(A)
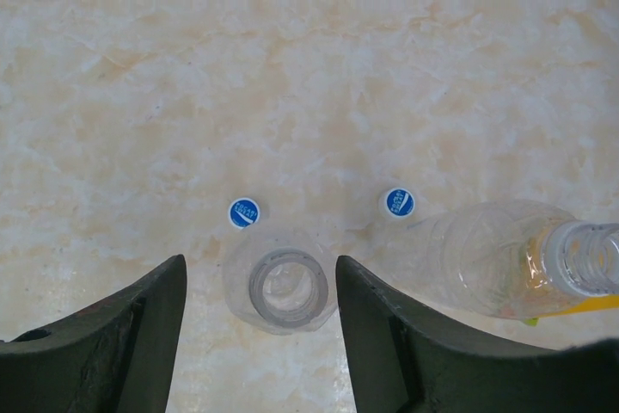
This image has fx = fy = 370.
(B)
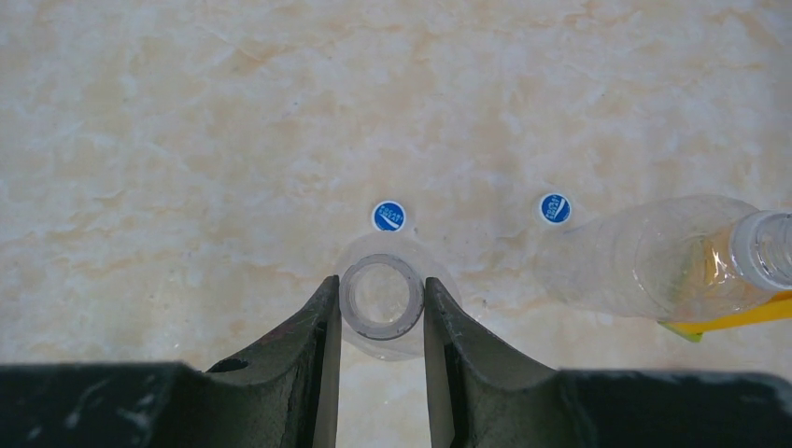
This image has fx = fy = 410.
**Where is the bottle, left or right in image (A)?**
right

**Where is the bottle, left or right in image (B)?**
right

